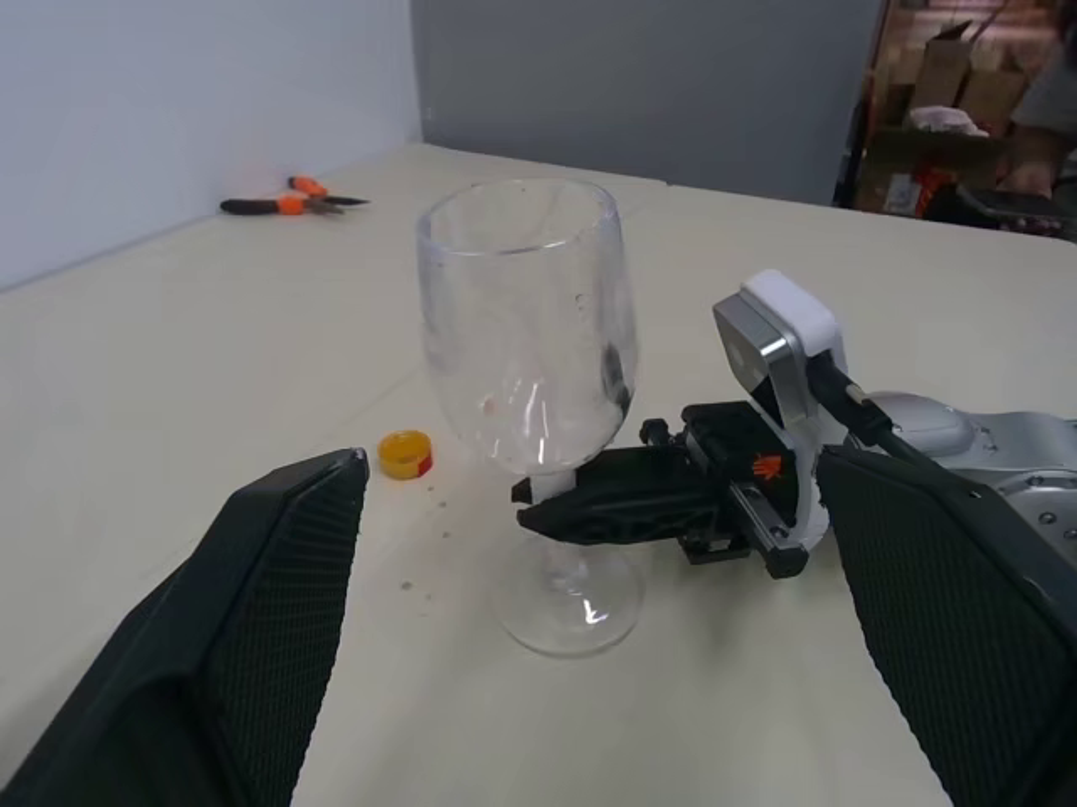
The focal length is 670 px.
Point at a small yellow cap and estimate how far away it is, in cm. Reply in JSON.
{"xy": [404, 456], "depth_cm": 36.0}
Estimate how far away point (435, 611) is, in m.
0.291
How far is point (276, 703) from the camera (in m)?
0.068
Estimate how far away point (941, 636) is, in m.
0.074
